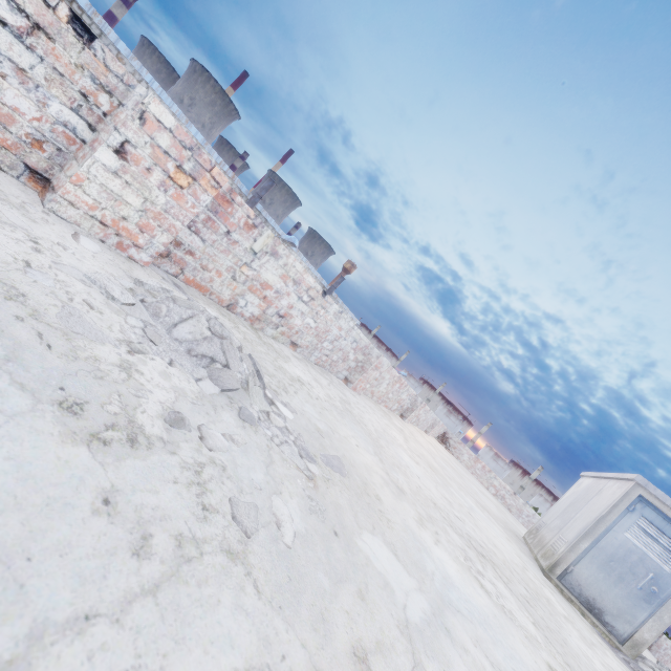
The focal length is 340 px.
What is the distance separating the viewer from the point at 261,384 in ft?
6.51

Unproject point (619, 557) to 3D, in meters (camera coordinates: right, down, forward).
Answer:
(4.57, 3.57, 5.40)

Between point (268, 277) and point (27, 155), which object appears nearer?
point (27, 155)

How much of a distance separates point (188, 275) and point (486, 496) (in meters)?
12.2

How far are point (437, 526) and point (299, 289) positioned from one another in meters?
2.53

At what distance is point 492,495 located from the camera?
49.1 feet

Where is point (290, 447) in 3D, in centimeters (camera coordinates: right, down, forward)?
(-22, 56, 168)

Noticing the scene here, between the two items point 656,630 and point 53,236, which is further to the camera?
point 656,630

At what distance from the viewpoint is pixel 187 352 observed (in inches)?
63.1

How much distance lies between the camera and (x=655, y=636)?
4953mm

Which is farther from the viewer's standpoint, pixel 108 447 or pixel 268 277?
pixel 268 277

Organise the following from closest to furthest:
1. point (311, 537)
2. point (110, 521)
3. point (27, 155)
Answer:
point (110, 521) → point (311, 537) → point (27, 155)

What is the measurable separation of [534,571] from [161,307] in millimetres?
6378

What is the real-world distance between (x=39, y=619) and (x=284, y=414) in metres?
1.52

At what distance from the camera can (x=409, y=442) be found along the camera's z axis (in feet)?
19.9

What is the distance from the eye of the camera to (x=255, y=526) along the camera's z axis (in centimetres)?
100

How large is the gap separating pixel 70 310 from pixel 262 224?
1879 millimetres

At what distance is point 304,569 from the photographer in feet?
3.34

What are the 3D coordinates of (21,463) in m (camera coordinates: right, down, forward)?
(-0.59, 0.24, 0.63)

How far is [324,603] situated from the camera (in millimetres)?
968

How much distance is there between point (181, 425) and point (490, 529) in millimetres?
5516

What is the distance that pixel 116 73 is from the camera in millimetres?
1716

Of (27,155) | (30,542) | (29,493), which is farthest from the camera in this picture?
(27,155)
